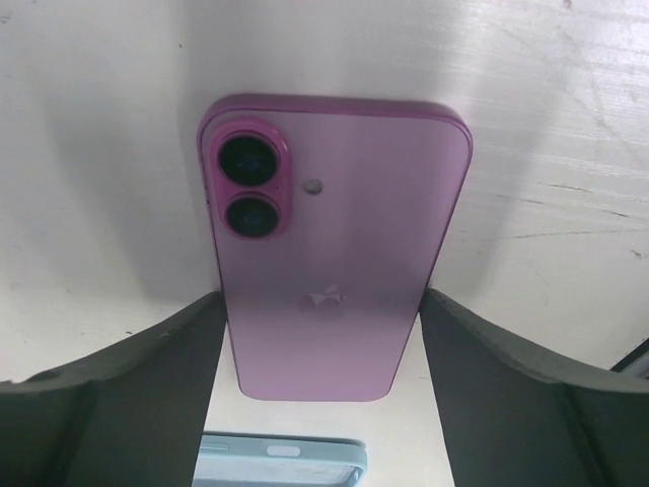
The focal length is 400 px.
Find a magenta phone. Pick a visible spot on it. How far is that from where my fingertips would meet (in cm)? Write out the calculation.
Where the fingertips would meet: pixel (322, 295), depth ≈ 14.9 cm
Magenta phone: pixel (335, 255), depth ≈ 12.7 cm
Ahead = object depth - fingertip depth = 12.7 - 14.9 = -2.2 cm
Right of the fingertips ≈ 0.4 cm
Down from the fingertips ≈ -1.6 cm
Total distance = √(ahead² + right² + down²) = √((-2.2)² + 0.4² + (-1.6)²) = 2.7 cm
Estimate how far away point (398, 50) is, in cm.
9.3
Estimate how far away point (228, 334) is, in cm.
16.8
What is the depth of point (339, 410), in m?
0.222
